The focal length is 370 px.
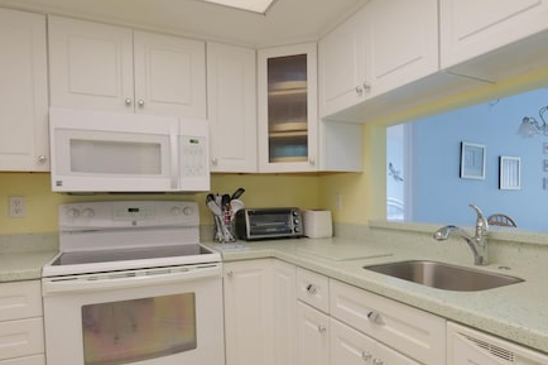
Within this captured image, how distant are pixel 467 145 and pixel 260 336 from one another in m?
3.11

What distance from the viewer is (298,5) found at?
1.97 meters

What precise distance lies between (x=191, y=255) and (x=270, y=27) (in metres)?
1.36

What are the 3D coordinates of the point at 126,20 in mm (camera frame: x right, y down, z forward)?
(-784, -869, 2200)

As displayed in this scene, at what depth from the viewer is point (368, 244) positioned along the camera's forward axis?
2197 millimetres

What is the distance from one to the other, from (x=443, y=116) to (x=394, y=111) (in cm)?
191

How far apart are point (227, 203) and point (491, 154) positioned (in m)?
3.27

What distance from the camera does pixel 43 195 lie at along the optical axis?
7.63 ft

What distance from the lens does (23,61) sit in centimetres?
206

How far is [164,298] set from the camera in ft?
6.05

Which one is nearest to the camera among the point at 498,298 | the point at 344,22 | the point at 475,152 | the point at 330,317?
the point at 498,298

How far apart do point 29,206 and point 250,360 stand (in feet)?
5.08

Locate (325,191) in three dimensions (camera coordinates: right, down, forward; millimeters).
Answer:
(411, 76, 2860)

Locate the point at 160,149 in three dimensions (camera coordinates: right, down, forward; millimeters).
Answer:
(-604, -170, 2123)

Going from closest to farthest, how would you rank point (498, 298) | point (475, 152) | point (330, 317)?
point (498, 298) < point (330, 317) < point (475, 152)

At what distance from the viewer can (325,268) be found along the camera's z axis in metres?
1.53

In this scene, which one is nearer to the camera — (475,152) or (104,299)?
(104,299)

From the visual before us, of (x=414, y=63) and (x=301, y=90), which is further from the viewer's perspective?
(x=301, y=90)

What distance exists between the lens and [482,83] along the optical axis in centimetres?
158

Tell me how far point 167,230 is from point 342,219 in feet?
3.87

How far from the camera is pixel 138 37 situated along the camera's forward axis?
2.24m

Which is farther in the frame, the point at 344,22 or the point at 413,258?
the point at 344,22

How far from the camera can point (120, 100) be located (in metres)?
2.19
